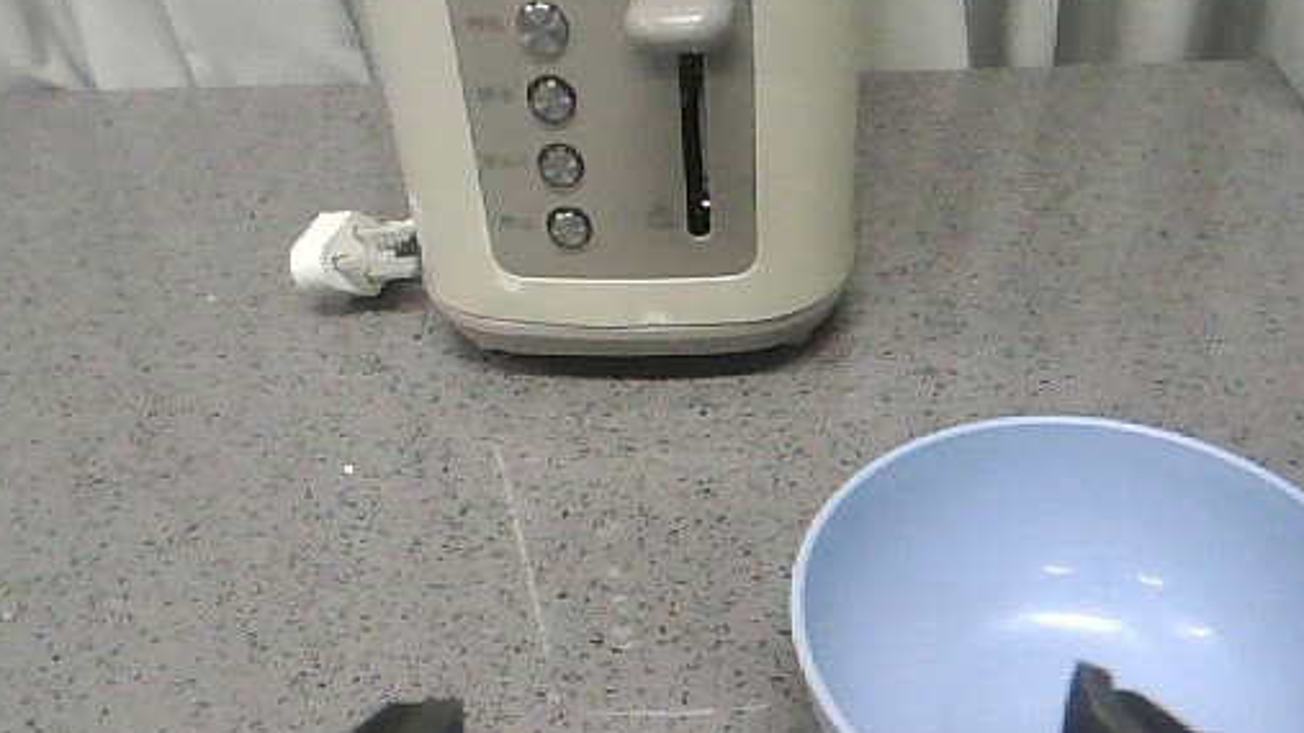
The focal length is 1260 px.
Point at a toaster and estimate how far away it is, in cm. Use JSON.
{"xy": [623, 101], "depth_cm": 36.0}
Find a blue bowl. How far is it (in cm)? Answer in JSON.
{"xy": [994, 554], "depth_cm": 33.3}
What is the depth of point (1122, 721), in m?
0.102
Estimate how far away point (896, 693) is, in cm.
31.3
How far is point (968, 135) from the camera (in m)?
0.567
